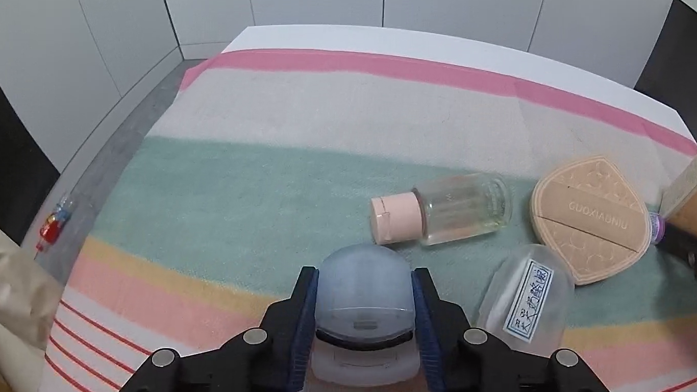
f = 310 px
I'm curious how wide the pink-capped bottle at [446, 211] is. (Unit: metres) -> 0.027 m.
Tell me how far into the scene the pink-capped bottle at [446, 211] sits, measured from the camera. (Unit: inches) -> 5.1 in.
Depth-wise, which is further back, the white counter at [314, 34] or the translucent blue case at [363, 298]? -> The white counter.
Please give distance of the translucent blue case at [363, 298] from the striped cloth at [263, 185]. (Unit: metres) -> 0.081 m.
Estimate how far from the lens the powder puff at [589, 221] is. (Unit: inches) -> 4.7 in.
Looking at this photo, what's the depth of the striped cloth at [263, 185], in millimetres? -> 157 mm.
